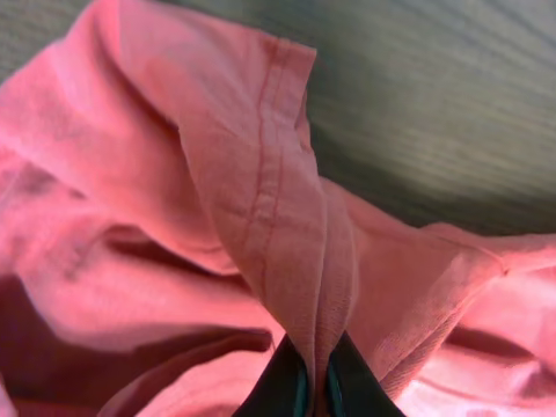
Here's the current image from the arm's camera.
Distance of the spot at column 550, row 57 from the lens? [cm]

21.8 centimeters

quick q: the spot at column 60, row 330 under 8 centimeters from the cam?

No

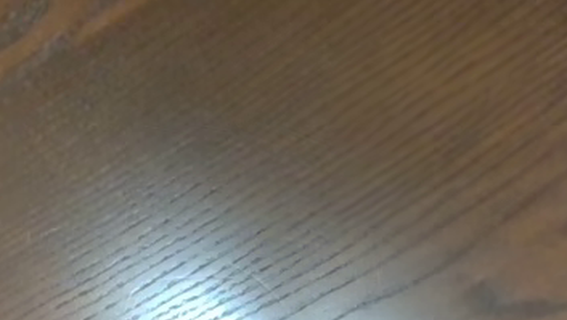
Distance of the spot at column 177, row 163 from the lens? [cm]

22.0 centimeters

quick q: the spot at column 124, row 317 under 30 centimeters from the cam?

Yes

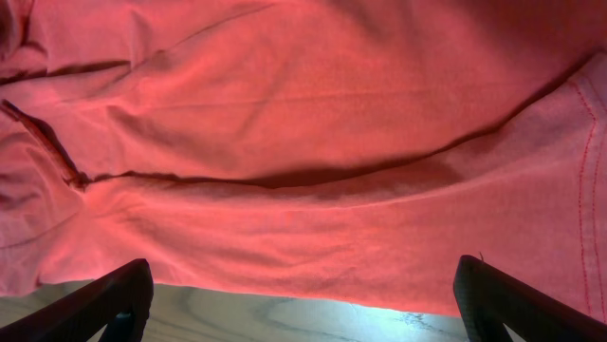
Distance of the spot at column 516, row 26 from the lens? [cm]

16.9 centimeters

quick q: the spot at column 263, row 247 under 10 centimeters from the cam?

No

